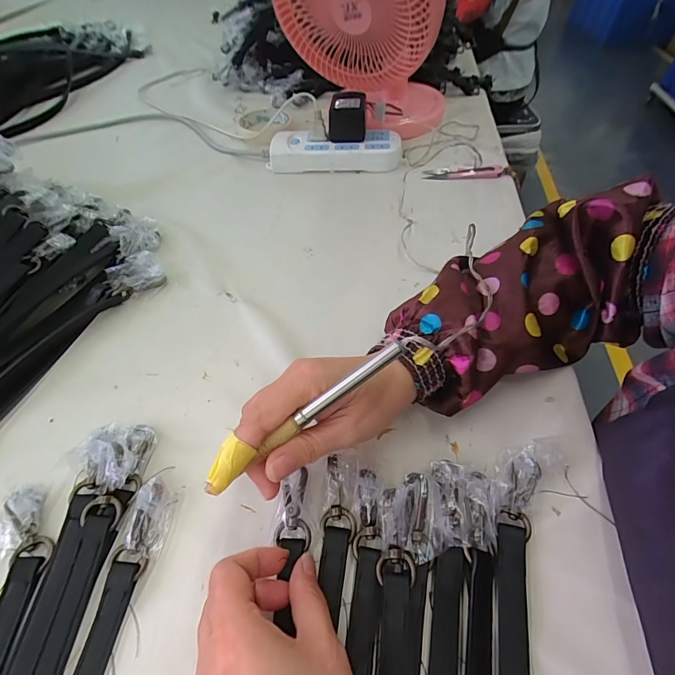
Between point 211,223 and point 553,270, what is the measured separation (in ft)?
1.286

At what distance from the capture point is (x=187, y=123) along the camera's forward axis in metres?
0.640

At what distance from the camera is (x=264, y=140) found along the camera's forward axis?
583 mm

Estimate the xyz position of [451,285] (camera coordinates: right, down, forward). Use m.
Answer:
(0.082, -0.037, 0.267)

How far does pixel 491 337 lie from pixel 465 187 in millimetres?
311

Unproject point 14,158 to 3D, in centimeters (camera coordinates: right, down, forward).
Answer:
(-37.5, -20.8, 43.2)

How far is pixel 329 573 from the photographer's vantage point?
0.229m

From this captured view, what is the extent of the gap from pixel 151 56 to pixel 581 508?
1145 mm

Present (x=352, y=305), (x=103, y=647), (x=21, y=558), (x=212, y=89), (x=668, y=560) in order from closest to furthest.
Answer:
(x=668, y=560) → (x=103, y=647) → (x=21, y=558) → (x=352, y=305) → (x=212, y=89)

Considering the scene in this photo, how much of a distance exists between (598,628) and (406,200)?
0.423 metres

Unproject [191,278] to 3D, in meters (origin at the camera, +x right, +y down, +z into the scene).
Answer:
(-0.157, -0.064, 0.401)

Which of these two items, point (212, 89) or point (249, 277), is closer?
point (249, 277)

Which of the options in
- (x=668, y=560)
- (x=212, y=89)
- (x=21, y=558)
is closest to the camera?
(x=668, y=560)

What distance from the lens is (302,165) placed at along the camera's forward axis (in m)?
0.526

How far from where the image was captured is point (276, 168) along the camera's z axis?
534 millimetres

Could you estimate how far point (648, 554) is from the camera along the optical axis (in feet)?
0.661

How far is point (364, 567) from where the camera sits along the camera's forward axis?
0.227 m

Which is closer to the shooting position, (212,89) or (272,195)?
(272,195)

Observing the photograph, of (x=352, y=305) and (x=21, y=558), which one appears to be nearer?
(x=21, y=558)

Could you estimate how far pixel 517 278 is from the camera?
0.274 m

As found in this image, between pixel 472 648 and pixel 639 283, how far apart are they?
26.0cm

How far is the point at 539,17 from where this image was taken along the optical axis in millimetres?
952

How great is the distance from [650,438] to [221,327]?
338 millimetres
